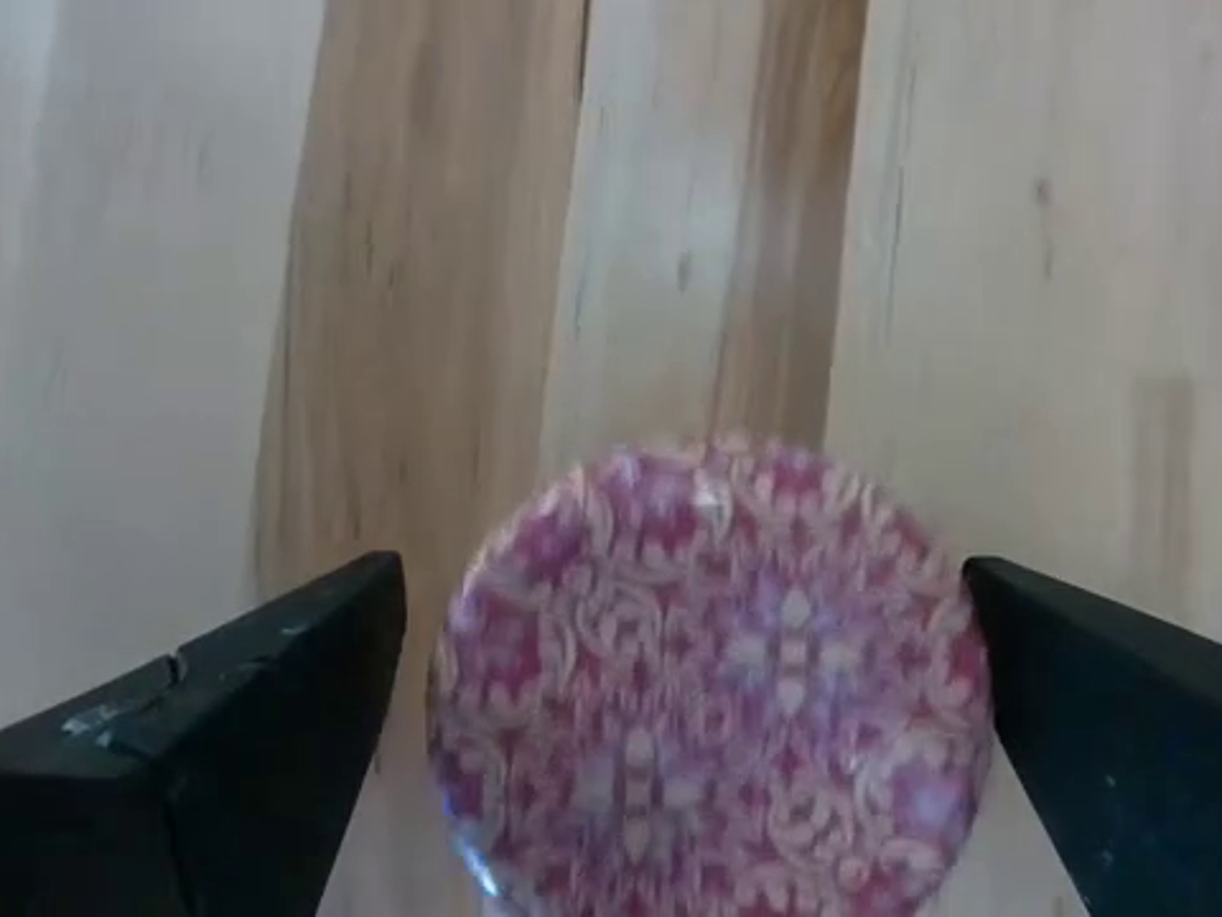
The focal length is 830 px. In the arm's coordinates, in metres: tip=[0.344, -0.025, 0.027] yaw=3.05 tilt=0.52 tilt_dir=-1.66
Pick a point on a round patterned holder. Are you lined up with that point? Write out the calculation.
Round patterned holder: at (711, 678)
Going straight down, the gripper lands at: (688, 609)
Error right in the picture ≈ 0.001 m
Error up in the picture ≈ -0.008 m
Picture right, in the arm's axes = (cos(yaw), sin(yaw)) = (cos(3.05), sin(3.05)) = (-0.996, 0.091)
Picture up, in the arm's axes = (-sin(yaw), cos(yaw)) = (-0.091, -0.996)
Move = error right × picture right + error up × picture up = 0.001 × (-0.996, 0.091) + (-0.008) × (-0.091, -0.996) = (0.000, 0.008) m
Goal = tip + move = (0.344, -0.025) + (0.000, 0.008) = (0.344, -0.017) m
Length of the move = √(0.000² + 0.008²) = 0.008 m
Lined up (within 0.02 m)? 0.008 < 0.02, so yes
